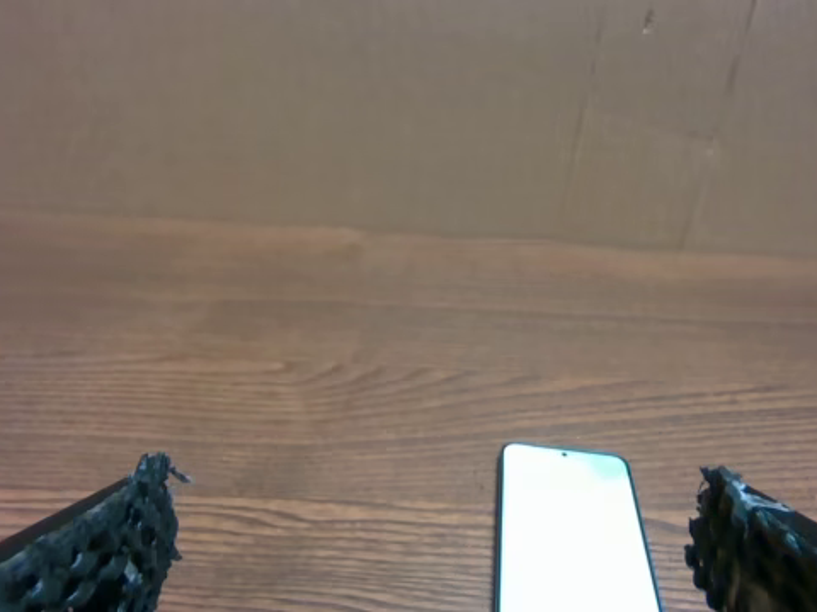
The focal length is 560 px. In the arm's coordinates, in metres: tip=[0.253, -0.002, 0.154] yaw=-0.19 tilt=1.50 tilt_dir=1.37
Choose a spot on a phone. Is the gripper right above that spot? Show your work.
Phone: at (574, 561)
Spot straight below the gripper: below the image
Gap right in the image ≈ 0.081 m
Gap up in the image ≈ 0.104 m
Image right, in the arm's axes = (cos(yaw), sin(yaw)) = (cos(-0.19), sin(-0.19)) = (0.982, -0.189)
Image up, in the arm's axes = (-sin(yaw), cos(yaw)) = (0.189, 0.982)
Move = gap right * image right + gap up * image up = 0.081 * (0.982, -0.189) + 0.104 * (0.189, 0.982) = (0.099, 0.087) m
Target = tip + move = (0.253, -0.002) + (0.099, 0.087) = (0.352, 0.085) m
Length of the move = sqrt(0.099^2 + 0.087^2) = 0.132 m
Lined up (within 0.02 m)? 0.132 >= 0.02, so no
